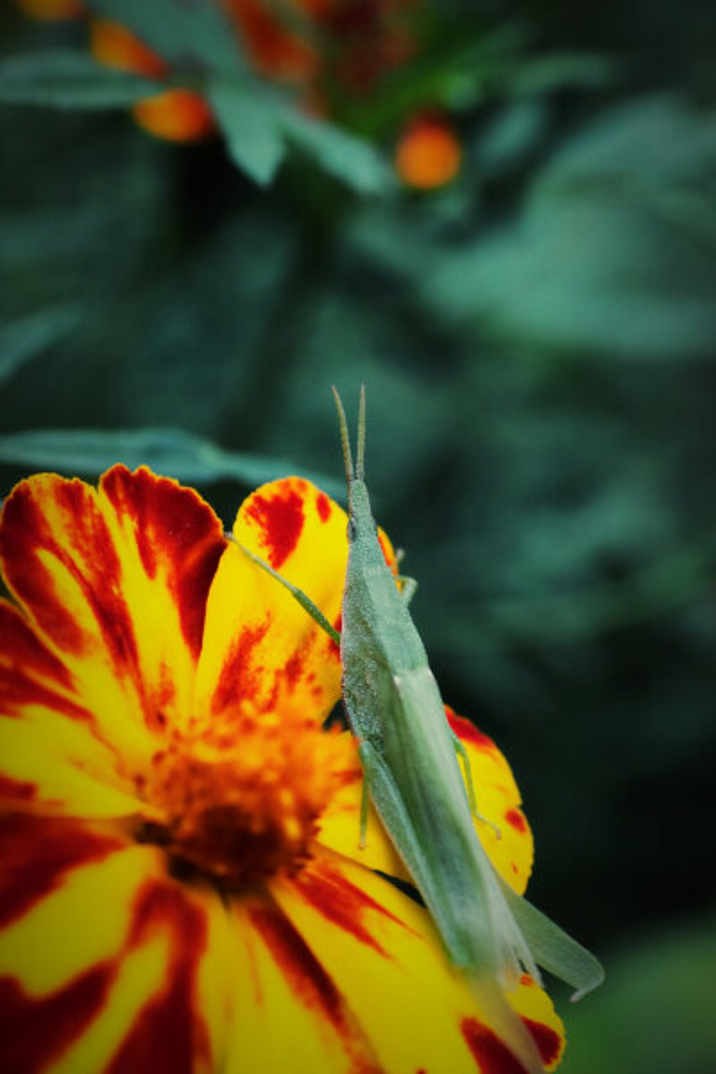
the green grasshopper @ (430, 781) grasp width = 0.006 m.
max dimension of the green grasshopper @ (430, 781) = 0.042 m.
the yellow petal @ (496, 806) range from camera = 0.101 m.
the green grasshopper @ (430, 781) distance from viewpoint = 0.096 m.
